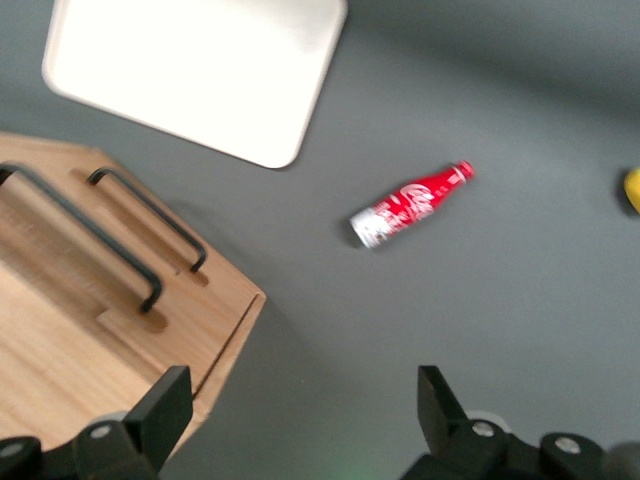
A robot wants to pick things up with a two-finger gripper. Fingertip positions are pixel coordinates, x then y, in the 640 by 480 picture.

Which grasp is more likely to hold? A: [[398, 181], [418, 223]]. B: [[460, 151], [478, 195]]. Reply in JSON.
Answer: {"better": "A", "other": "off_balance"}

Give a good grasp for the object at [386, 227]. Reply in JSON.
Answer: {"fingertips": [[400, 180], [422, 220]]}

